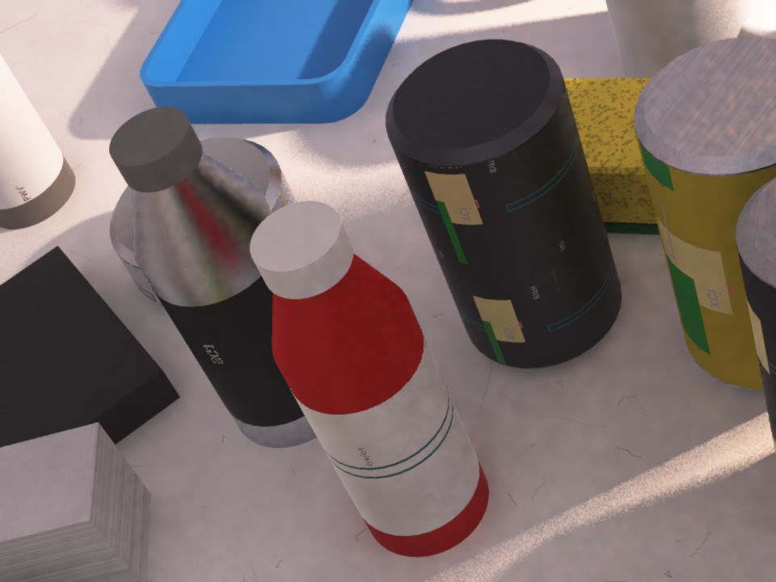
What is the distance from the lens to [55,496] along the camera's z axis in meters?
0.55

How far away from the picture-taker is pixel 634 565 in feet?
1.69

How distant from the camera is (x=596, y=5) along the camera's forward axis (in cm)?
73.2

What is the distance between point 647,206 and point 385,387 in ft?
0.59

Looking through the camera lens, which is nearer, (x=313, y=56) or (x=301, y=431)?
(x=301, y=431)

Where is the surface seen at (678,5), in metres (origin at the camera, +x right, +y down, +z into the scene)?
(0.125, -0.123, 0.631)

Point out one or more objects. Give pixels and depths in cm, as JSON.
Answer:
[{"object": "can", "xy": [507, 200], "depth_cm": 51.6}]

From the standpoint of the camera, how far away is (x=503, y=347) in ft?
1.90

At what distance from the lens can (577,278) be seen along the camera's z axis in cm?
55.5

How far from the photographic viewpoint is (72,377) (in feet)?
2.09

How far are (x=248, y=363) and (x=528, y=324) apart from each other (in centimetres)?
10.9

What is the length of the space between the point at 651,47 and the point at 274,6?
244 millimetres

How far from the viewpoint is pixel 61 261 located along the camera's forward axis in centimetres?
69.1

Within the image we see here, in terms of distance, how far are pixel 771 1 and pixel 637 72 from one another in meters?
0.08

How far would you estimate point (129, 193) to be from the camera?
686 millimetres

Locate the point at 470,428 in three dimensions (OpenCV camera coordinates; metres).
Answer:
(0.033, 0.054, 0.578)

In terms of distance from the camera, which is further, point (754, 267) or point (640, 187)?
point (640, 187)

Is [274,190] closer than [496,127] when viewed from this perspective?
No
